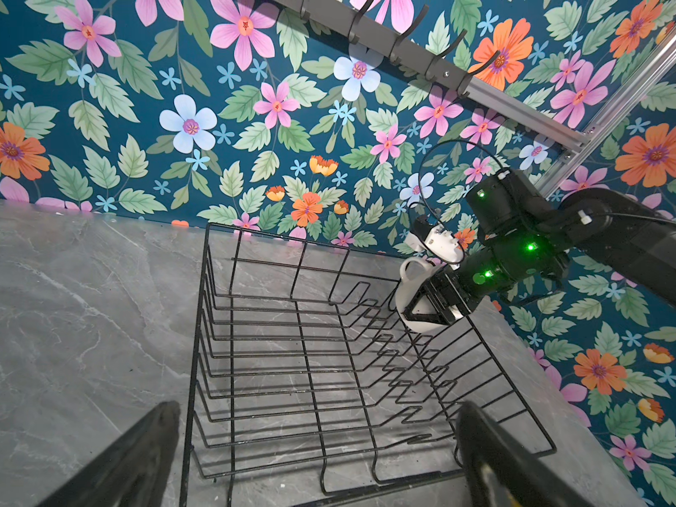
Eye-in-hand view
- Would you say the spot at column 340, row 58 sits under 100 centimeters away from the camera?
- yes
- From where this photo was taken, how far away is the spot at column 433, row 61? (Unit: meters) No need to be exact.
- Looks like 0.48 meters.
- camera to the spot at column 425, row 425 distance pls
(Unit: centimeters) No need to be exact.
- It's about 46 centimeters away.
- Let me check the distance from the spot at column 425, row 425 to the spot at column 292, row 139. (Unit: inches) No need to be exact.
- The distance is about 20 inches.
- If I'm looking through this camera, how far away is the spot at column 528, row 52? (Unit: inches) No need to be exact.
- About 22 inches from the camera.
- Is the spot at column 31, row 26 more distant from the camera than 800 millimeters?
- no
